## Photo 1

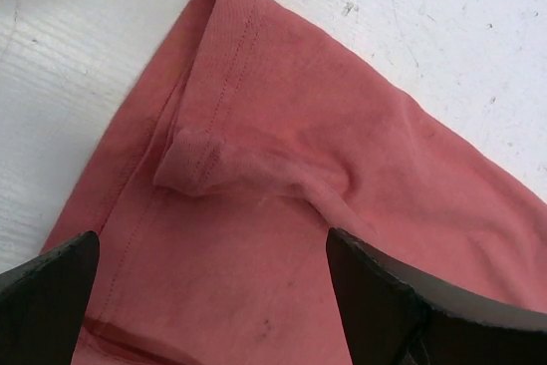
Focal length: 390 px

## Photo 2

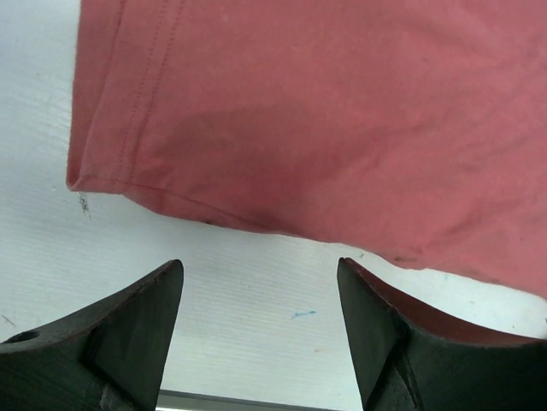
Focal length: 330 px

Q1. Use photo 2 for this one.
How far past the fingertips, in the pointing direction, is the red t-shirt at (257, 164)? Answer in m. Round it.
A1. Approx. 0.05 metres.

